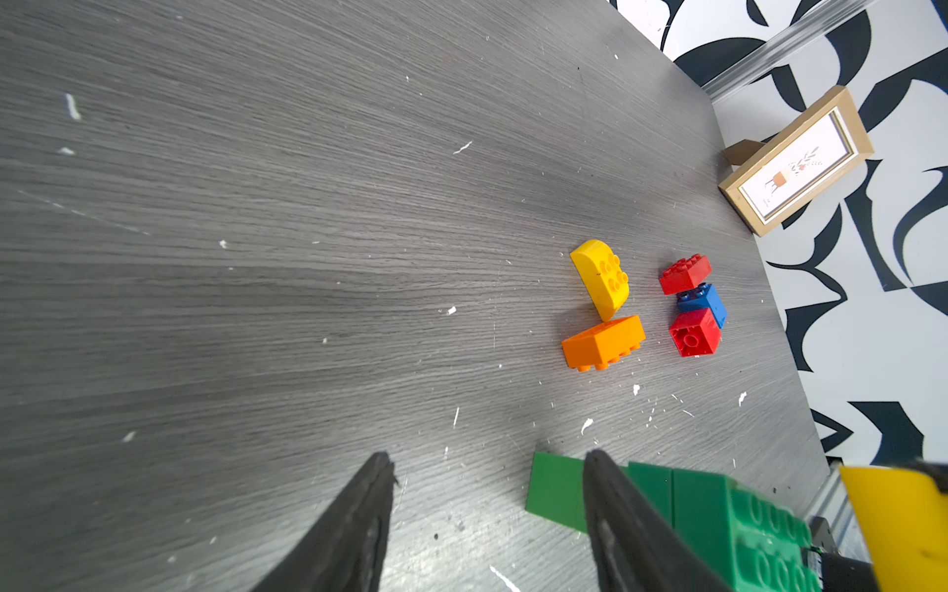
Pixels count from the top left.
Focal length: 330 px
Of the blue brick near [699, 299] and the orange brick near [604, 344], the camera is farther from the blue brick.
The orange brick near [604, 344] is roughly 1 in across.
